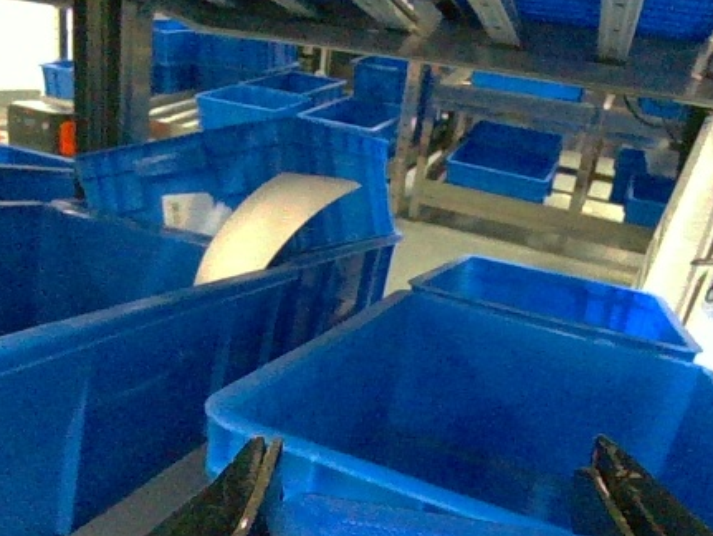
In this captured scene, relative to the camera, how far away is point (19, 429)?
0.387 meters

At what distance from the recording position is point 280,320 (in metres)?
0.760

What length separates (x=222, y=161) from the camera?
0.831 m

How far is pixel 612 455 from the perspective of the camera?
0.268 feet

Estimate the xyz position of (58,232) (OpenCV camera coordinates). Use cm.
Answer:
(-37.1, -4.4, 84.0)

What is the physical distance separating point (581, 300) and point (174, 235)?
645 millimetres

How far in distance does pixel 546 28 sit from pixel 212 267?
588 mm

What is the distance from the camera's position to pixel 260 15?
3.756 feet

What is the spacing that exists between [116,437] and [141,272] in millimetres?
362

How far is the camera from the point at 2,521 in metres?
0.396

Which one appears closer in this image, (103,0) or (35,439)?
(35,439)

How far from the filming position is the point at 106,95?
3.598 feet

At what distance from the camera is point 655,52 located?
0.931 m

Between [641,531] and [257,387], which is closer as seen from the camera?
[641,531]

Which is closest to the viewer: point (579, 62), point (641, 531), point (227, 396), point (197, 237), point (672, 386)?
point (641, 531)

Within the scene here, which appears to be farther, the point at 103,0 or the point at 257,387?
the point at 103,0

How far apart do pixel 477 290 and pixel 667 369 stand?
485mm

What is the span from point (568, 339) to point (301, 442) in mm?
440

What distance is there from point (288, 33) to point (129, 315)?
784 mm

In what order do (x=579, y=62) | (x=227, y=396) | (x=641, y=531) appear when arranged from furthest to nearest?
(x=579, y=62) → (x=227, y=396) → (x=641, y=531)

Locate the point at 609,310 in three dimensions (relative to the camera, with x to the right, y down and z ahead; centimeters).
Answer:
(40.4, 6.8, 105.2)

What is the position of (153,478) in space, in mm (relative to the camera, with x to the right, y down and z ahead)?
(-166, 172, 538)

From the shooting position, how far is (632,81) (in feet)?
3.095
